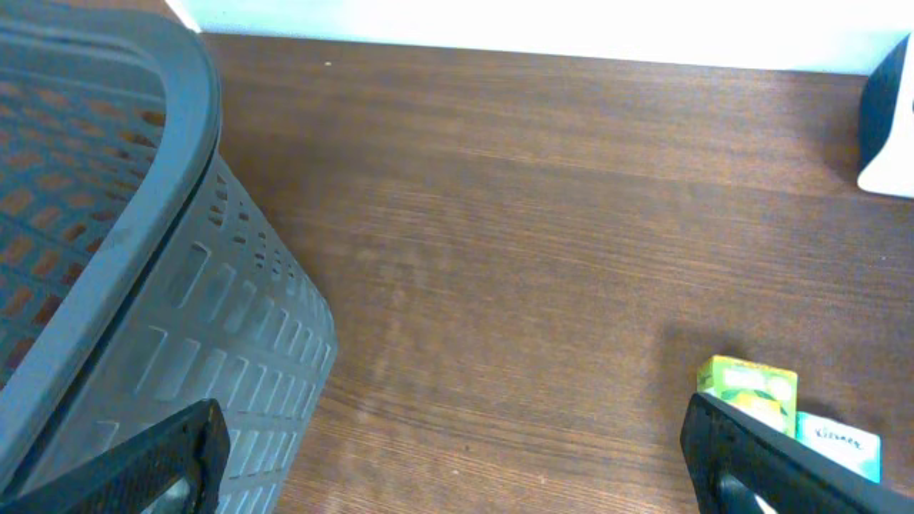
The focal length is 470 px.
**The grey perforated basket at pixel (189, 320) on the left side of the tool? True or false?**
true

**Distance between end-effector fingertips and the yellow-green pack? Answer in a sentence.**
The straight-line distance between the gripper tips and the yellow-green pack is 31.0 centimeters.

**How far does the arm still need to advance before the fingertips are even with the grey perforated basket? Answer in a sentence.**
In the pointing direction, the distance still to close between the jaws and the grey perforated basket is 9.1 centimeters.

